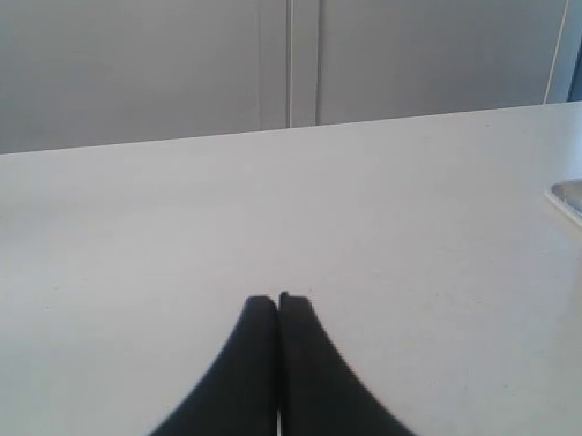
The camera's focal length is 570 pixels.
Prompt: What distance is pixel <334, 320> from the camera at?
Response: about 0.423 m

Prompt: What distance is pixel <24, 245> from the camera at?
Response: about 0.511 m

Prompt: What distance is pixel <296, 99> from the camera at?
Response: about 1.043 m

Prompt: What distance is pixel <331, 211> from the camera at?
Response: about 0.568 m

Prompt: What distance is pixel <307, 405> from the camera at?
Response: about 0.078 m

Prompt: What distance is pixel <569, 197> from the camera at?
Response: about 0.573 m

